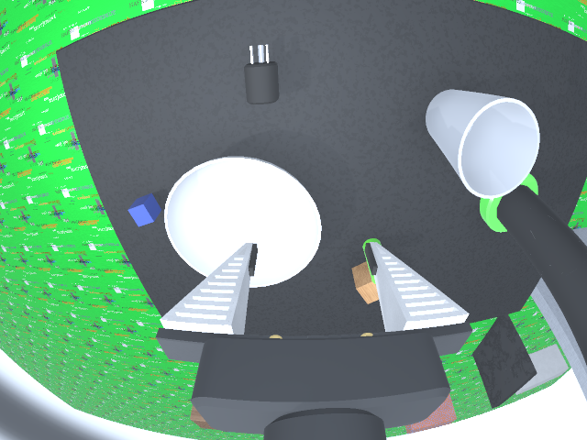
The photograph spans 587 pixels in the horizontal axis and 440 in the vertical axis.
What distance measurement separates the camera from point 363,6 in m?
0.201

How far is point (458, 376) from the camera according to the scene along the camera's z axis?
80.16 inches

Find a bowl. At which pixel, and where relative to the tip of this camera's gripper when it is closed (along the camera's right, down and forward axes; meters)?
(242,215), offset (-0.068, -0.021, 0.153)

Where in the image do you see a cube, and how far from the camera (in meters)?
(365, 282), 0.341 meters

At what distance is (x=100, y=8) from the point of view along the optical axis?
1.977 ft

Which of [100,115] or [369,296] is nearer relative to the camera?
[100,115]

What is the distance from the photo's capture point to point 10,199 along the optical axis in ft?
3.265

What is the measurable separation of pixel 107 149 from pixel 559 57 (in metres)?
0.540

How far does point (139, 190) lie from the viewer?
0.306 metres

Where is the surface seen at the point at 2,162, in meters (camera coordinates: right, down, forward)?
(-1.413, -0.278, 0.877)

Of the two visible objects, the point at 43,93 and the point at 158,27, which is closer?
the point at 158,27

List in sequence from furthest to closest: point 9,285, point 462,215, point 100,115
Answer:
point 9,285 > point 462,215 > point 100,115

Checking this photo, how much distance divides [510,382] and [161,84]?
7.019 feet

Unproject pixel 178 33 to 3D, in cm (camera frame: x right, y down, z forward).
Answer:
(-10.5, -17.0, 21.2)

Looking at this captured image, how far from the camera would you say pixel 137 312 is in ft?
4.705

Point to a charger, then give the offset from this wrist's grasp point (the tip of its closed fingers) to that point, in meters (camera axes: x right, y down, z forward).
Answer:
[261, 79], offset (-0.035, -0.126, 0.039)

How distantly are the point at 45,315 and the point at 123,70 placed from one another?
2.401m

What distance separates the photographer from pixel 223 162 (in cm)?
26.3

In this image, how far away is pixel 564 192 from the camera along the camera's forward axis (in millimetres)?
301

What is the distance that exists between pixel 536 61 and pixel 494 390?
2.110 meters

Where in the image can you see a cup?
(488,141)
